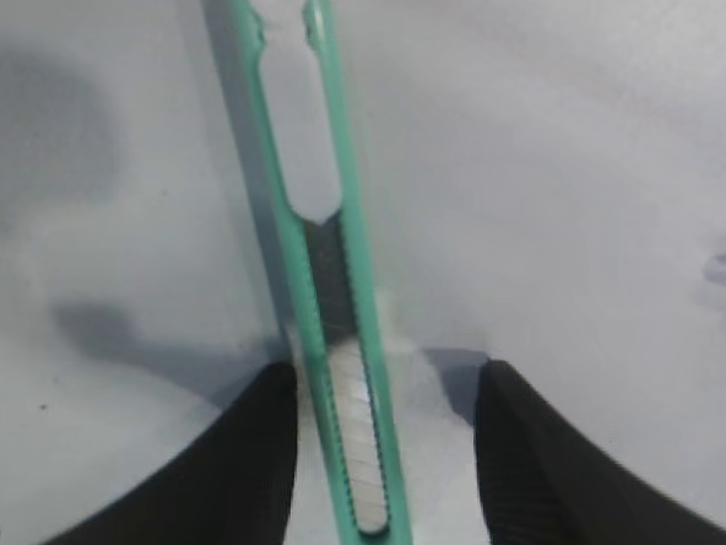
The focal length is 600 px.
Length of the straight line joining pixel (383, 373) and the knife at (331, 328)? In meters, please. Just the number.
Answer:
0.014
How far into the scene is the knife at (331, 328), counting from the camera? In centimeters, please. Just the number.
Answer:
11.3
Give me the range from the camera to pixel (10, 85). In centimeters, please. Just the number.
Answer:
10.2
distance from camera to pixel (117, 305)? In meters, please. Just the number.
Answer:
0.115
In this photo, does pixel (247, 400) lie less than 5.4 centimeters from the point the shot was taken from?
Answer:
no
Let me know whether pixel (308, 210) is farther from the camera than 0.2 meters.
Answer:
no
